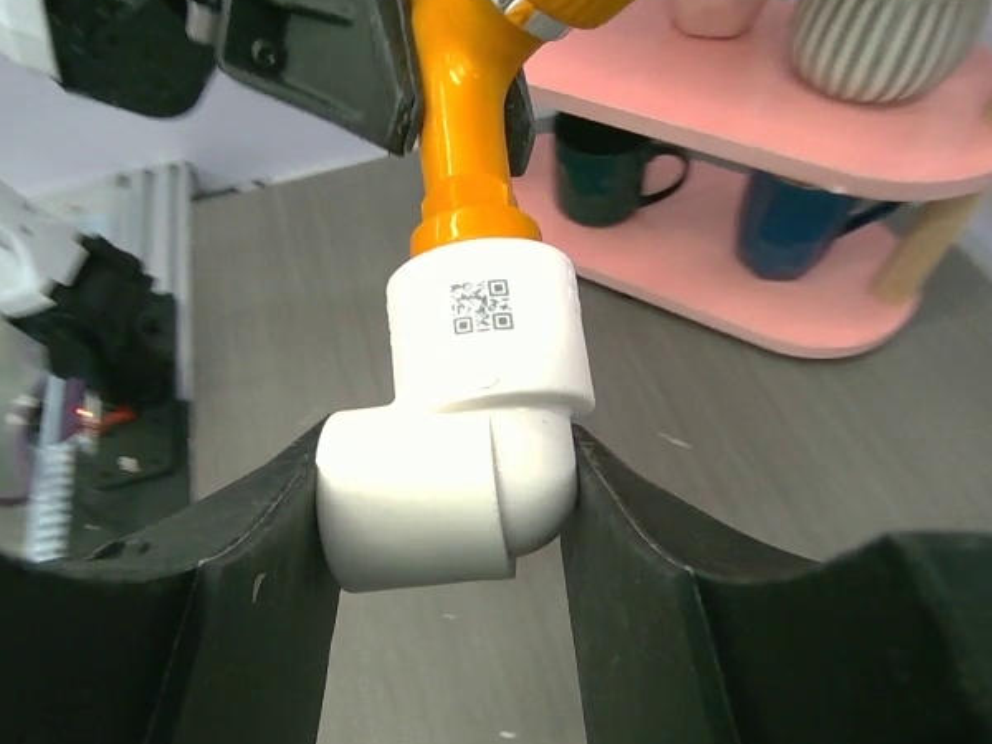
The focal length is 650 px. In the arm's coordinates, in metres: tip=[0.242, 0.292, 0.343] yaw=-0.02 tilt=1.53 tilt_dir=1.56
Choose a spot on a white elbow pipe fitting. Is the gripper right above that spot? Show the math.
White elbow pipe fitting: at (450, 481)
Where the gripper would land: (453, 436)
Gap right in the picture ~ 0.004 m
Gap up in the picture ~ -0.028 m
Picture right, in the arm's axes = (cos(yaw), sin(yaw)) = (cos(-0.02), sin(-0.02)) = (1.000, -0.020)
Picture up, in the arm's axes = (-sin(yaw), cos(yaw)) = (0.020, 1.000)
Move = gap right * picture right + gap up * picture up = 0.004 * (1.000, -0.020) + (-0.028) * (0.020, 1.000) = (0.003, -0.028) m
Goal = tip + move = (0.242, 0.292) + (0.003, -0.028) = (0.245, 0.264) m
Distance to move = sqrt(0.003**2 + (-0.028)**2) = 0.028 m
Lined up (within 0.02 m)? 0.028 >= 0.02, so no
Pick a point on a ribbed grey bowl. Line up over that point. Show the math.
Ribbed grey bowl: at (883, 28)
Where the gripper would land: (453, 436)
Gap right in the picture ~ 0.230 m
Gap up in the picture ~ 0.291 m
Picture right, in the arm's axes = (cos(yaw), sin(yaw)) = (cos(-0.02), sin(-0.02)) = (1.000, -0.020)
Picture up, in the arm's axes = (-sin(yaw), cos(yaw)) = (0.020, 1.000)
Move = gap right * picture right + gap up * picture up = 0.230 * (1.000, -0.020) + 0.291 * (0.020, 1.000) = (0.236, 0.286) m
Goal = tip + move = (0.242, 0.292) + (0.236, 0.286) = (0.478, 0.578) m
Distance to move = sqrt(0.236**2 + 0.286**2) = 0.371 m
Lined up already (within 0.02 m)? 0.371 >= 0.02, so no
